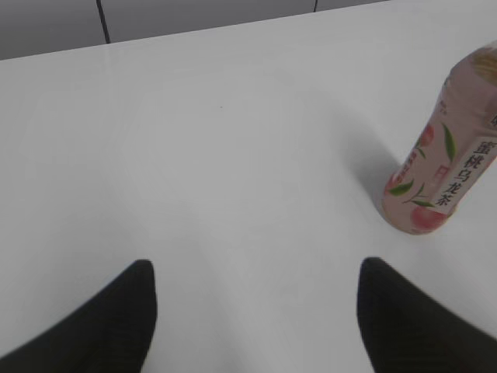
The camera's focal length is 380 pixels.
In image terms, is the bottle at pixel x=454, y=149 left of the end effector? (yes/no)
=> no
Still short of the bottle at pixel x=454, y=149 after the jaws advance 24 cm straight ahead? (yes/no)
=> no
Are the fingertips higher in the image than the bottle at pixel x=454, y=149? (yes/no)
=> no
